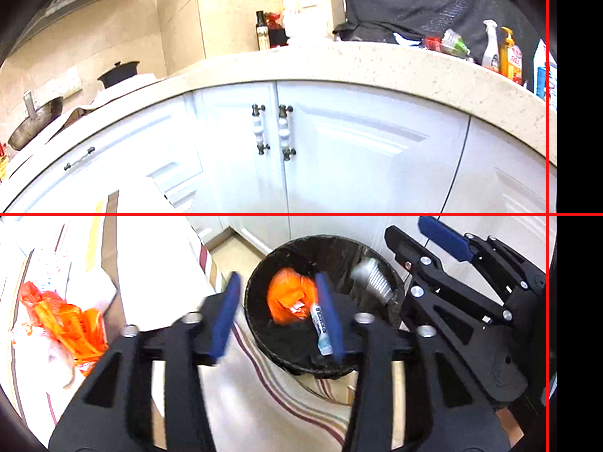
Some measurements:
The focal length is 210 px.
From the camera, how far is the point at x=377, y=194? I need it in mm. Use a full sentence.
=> Seen from the camera, the point at x=377, y=194 lies at a depth of 338 millimetres.
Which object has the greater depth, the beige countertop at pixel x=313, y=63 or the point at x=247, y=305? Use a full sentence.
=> Between the beige countertop at pixel x=313, y=63 and the point at x=247, y=305, the object deeper in the scene is the point at x=247, y=305.
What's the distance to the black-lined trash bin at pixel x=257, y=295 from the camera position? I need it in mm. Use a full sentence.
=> The estimated depth of the black-lined trash bin at pixel x=257, y=295 from the camera is 373 millimetres.
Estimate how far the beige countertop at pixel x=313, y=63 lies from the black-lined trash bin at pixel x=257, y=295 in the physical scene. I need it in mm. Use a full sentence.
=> Going straight from the black-lined trash bin at pixel x=257, y=295 to the beige countertop at pixel x=313, y=63 covers 395 millimetres.
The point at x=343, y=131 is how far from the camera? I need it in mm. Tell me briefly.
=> The point at x=343, y=131 sits 317 millimetres from the camera.
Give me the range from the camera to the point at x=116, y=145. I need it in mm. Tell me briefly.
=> The depth of the point at x=116, y=145 is 476 millimetres.
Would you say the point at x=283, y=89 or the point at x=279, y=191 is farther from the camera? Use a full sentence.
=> Checking the point at x=283, y=89 against the point at x=279, y=191, the farther from the camera turns out to be the point at x=279, y=191.
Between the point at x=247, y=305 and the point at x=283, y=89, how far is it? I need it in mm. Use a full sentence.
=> A string stretched from the point at x=283, y=89 to the point at x=247, y=305 would measure 388 millimetres.
